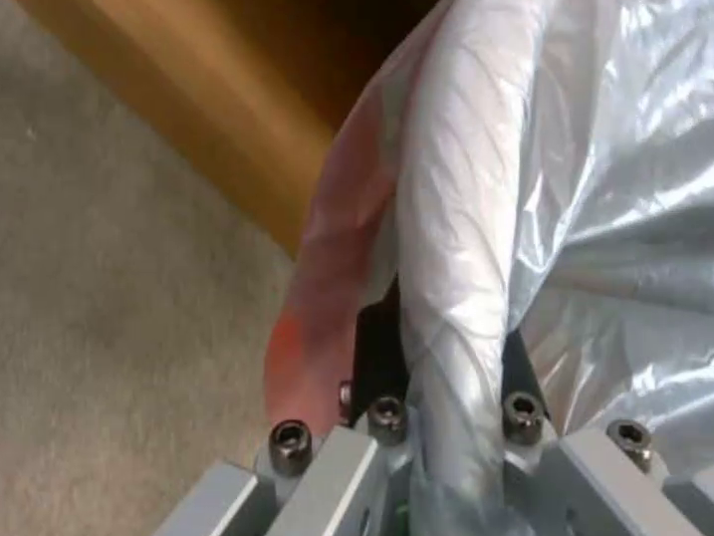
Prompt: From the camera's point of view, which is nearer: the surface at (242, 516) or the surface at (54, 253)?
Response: Comparing the surface at (242, 516) and the surface at (54, 253), the smaller distance from the camera belongs to the surface at (242, 516).

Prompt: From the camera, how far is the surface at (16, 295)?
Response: In camera coordinates, the surface at (16, 295) has a depth of 32.3cm.

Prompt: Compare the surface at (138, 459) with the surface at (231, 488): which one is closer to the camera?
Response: Comparing the surface at (138, 459) and the surface at (231, 488), the smaller distance from the camera belongs to the surface at (231, 488).

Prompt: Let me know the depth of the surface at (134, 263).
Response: In camera coordinates, the surface at (134, 263) has a depth of 37.8cm.

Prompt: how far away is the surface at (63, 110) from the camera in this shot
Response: Relative to the camera, the surface at (63, 110) sits at a depth of 36.6cm.

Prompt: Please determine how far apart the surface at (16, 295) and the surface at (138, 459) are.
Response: Taking depth into account, the surface at (16, 295) and the surface at (138, 459) are 11.4cm apart.

